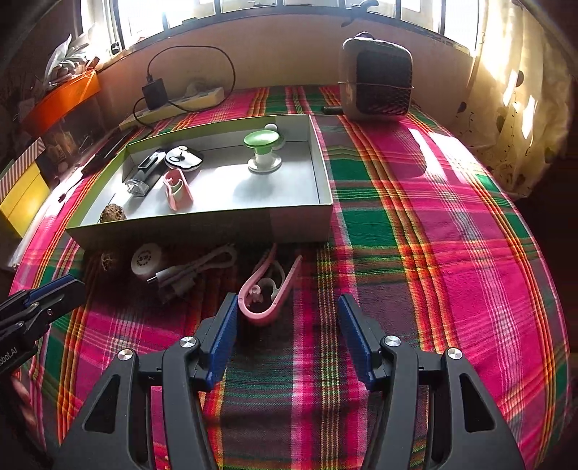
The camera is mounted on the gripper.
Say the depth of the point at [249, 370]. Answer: The camera's distance to the point at [249, 370] comes out to 10.5 centimeters.
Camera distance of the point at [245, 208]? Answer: The depth of the point at [245, 208] is 12.5 centimeters.
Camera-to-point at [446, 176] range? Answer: The point at [446, 176] sits 20.3 centimeters from the camera.
